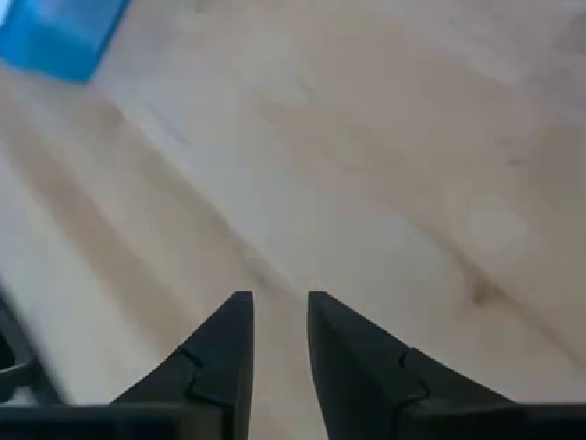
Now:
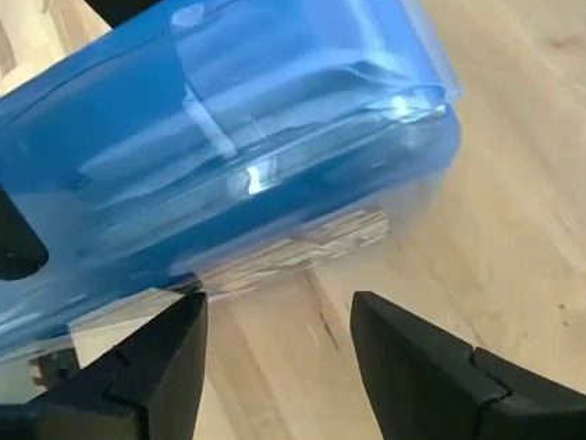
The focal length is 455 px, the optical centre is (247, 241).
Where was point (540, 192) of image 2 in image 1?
[432, 9]
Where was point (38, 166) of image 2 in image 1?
out of view
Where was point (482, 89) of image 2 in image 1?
out of view
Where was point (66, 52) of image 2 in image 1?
out of view
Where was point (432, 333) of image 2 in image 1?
on the gripper
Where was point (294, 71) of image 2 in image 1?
out of view
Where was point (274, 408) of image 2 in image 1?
hidden
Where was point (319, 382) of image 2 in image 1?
[268, 337]
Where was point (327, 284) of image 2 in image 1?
[242, 226]
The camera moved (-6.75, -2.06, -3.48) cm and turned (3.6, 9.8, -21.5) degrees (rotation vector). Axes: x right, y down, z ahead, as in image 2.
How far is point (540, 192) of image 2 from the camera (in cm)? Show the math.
Same point in image 1: (432, 9)
Lens distortion: small
With the camera's turn undone = (432, 9) rotated by (-3.6, -9.8, 21.5) degrees = (404, 119)
Shift in x = 404 - 540 = -136 px
Pixels from centre = 404 - 247 = 157 px
Depth = (focal length × move right - pixels from centre × move ahead) / shift = (455 × (-6.75) - 157 × (-3.48)) / (-136) = (-3071.25 - (-546.36)) / (-136) = -2524.89 / (-136) = 18.6 cm
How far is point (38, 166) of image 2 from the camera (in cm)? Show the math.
Same point in image 1: out of view, so can't triangulate
Estimated depth ≈ 9.3 cm
